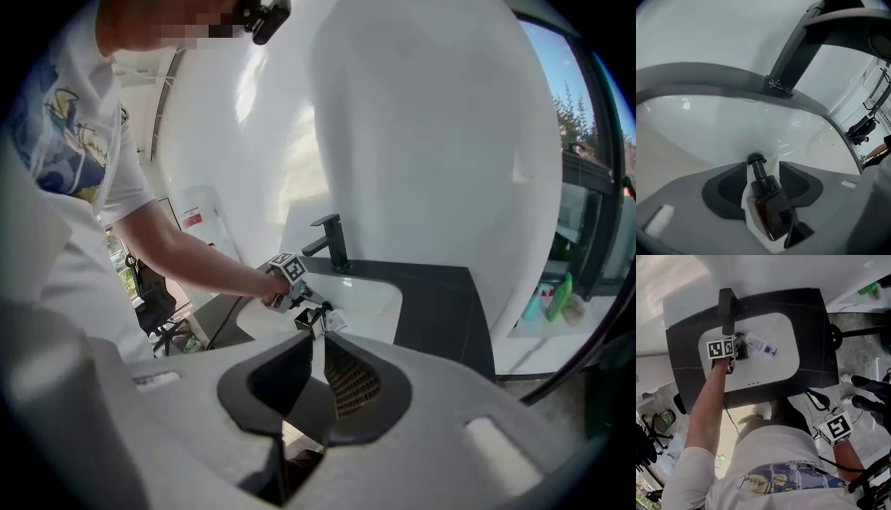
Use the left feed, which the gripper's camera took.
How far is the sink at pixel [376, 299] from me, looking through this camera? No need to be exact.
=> 0.42m, roughly.
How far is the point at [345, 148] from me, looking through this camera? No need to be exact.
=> 0.38m, roughly.
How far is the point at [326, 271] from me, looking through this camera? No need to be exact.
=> 0.53m, roughly.
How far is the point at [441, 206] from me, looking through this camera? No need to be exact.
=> 0.32m, roughly.
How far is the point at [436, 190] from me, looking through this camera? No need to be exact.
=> 0.31m, roughly.
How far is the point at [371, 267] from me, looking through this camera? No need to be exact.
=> 0.48m, roughly.
